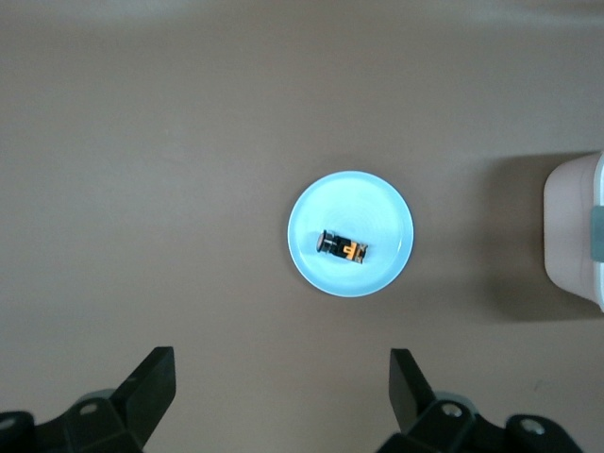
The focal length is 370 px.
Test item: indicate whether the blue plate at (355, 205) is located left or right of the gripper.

My answer: right.

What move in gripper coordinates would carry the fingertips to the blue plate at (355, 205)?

It's 8.5 cm right, 6.6 cm up and 39.6 cm forward.

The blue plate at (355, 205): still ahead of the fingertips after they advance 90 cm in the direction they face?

Nope

